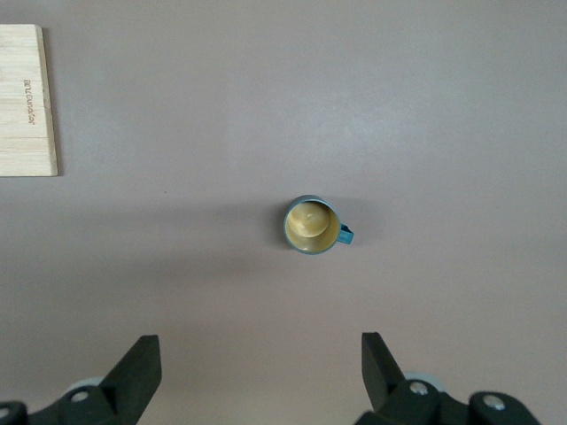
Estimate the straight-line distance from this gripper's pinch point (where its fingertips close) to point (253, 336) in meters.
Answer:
0.490

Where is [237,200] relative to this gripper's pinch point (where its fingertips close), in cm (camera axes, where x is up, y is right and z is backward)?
(8.3, -7.1, -42.2)

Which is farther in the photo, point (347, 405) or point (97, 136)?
point (347, 405)

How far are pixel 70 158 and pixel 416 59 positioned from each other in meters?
0.597

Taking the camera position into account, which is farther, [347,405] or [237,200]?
[347,405]

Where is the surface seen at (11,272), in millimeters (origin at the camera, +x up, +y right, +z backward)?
(-106, -495, -614)

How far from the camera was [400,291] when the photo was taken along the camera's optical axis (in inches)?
23.81

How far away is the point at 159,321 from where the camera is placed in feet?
2.043

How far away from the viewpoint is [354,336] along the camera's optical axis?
0.619 meters

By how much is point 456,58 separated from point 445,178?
0.626 ft

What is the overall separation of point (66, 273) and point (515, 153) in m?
0.805

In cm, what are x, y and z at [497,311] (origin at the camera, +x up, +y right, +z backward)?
(-17.4, 37.8, -60.6)

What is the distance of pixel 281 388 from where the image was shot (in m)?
0.638

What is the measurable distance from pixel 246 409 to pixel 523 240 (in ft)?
1.924

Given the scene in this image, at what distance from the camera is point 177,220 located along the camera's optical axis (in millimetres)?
593

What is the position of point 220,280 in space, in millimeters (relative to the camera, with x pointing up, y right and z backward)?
(-118, -116, -608)

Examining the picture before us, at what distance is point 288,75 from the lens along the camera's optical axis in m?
0.552

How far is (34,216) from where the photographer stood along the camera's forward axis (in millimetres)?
597

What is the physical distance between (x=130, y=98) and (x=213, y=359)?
1.581ft

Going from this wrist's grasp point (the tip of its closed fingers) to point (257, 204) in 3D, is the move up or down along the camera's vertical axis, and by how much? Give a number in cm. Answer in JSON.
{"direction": "up", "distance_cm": 7.6}

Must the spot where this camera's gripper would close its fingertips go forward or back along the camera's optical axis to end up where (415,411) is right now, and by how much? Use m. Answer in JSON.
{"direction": "back", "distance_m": 0.069}

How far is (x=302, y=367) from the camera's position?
631 millimetres

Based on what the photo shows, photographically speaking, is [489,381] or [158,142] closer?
[158,142]

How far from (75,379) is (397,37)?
83.4 cm

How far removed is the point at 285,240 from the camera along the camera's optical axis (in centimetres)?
59.5
